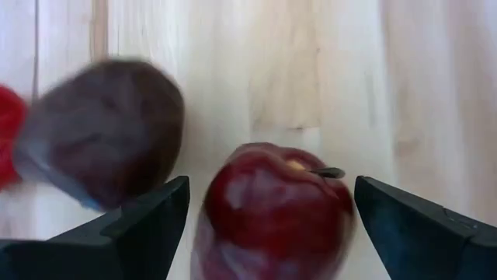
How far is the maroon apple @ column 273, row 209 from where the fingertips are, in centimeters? 2.0 centimeters
